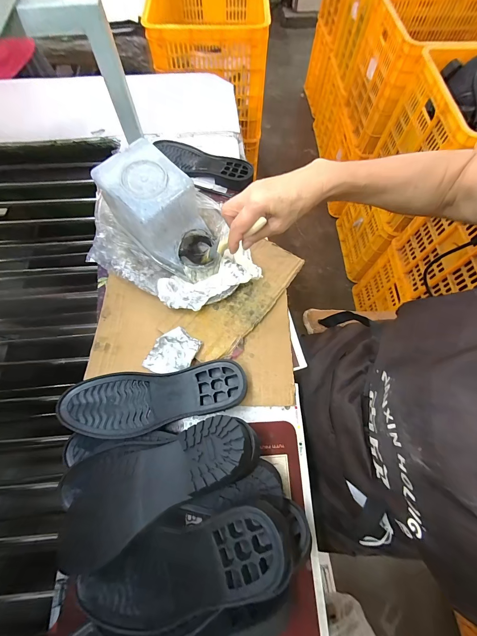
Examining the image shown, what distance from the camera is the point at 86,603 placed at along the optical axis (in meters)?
0.297

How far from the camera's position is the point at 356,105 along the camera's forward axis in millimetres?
1149

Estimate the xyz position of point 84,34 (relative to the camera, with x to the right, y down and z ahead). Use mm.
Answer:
(-222, -407, 375)

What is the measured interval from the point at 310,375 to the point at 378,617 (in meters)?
1.037

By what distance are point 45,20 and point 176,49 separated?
2.476 feet

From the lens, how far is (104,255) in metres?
0.451

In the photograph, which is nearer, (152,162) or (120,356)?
(152,162)

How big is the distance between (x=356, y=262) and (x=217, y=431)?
1.212 metres

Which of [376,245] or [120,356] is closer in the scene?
[120,356]

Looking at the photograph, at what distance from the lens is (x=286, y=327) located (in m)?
0.433

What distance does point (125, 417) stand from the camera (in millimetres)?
364

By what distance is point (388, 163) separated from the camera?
1.045 feet

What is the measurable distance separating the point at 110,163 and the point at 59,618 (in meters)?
0.586

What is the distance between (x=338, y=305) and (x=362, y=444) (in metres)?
1.070

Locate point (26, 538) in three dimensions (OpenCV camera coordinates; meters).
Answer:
(-0.305, 0.317, 0.376)

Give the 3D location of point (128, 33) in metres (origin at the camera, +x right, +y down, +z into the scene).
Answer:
(-0.398, -1.025, 0.943)

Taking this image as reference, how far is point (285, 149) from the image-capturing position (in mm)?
1689

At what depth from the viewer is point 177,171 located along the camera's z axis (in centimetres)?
37.2

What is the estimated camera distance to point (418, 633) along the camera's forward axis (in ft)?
2.749

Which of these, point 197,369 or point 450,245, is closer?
point 197,369

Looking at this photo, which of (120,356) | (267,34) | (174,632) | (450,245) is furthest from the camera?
(267,34)

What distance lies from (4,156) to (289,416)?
0.885 meters

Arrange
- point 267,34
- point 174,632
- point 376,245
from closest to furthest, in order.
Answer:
point 174,632, point 267,34, point 376,245
